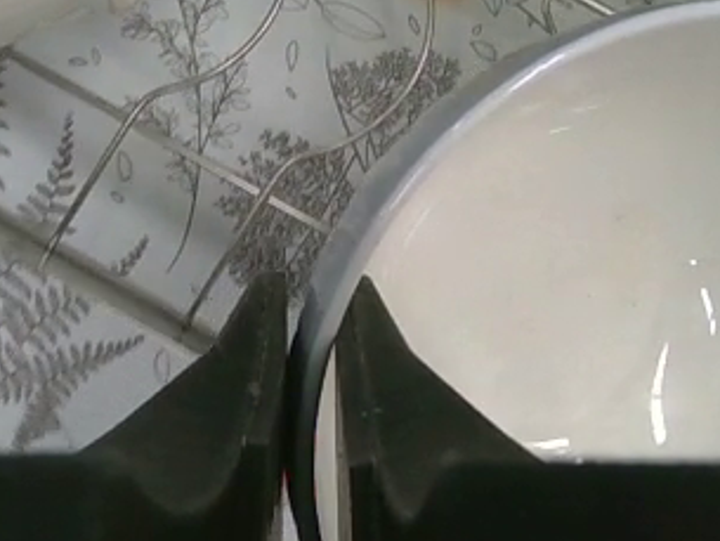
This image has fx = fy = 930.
<question>Camera-to-point at <296, 157> range?
A. 10.6 in
B. 5.1 in</question>
<answer>A</answer>
<question>distance from camera to the point at <669, 287>?
A. 6.9 in
B. 4.3 in
C. 17.7 in
D. 11.0 in</question>
<answer>A</answer>
<question>What's the depth of the point at <237, 232> in this frame?
A. 18.0 in
B. 10.7 in</question>
<answer>B</answer>
<question>The point at <36, 43> — depth?
A. 10.5 in
B. 3.7 in
C. 6.3 in</question>
<answer>A</answer>
